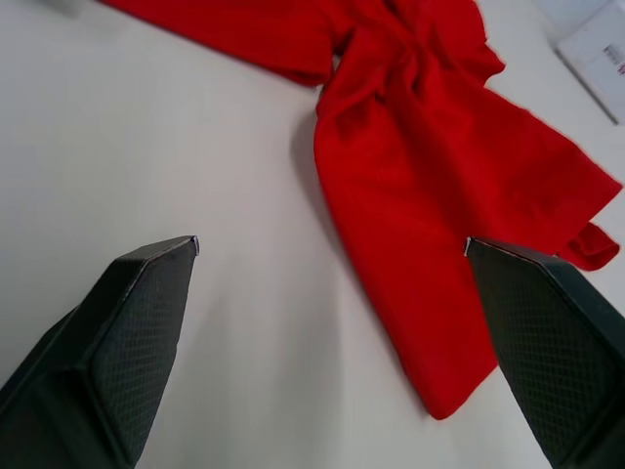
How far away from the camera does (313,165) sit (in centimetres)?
16.7

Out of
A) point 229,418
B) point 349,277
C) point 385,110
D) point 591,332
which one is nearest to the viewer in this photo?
point 591,332

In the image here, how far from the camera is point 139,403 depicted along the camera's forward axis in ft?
0.23

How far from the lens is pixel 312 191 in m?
0.16

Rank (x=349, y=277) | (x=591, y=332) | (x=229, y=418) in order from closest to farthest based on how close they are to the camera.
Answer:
(x=591, y=332), (x=229, y=418), (x=349, y=277)

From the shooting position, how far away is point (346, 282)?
0.466 ft

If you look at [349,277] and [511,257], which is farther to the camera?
[349,277]

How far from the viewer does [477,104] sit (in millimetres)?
236

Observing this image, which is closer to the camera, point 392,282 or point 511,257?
point 511,257

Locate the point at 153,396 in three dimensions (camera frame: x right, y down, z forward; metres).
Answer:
(-0.031, 0.032, 0.075)

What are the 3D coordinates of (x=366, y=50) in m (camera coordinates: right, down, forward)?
(0.030, -0.102, 0.213)

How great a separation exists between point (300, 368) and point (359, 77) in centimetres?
15.2

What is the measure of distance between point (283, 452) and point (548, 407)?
0.07m

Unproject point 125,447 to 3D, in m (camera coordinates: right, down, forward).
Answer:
(-0.032, 0.036, 0.064)

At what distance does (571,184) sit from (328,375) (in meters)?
0.19

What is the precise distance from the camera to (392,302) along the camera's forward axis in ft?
0.47

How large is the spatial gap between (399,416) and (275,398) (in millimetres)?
43

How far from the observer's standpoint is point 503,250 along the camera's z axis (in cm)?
8.3

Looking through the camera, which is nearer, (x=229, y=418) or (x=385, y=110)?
(x=229, y=418)

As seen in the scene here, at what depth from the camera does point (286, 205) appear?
0.15m

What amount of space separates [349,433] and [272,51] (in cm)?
16.9

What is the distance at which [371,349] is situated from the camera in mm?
132

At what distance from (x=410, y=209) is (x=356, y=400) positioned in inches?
3.50
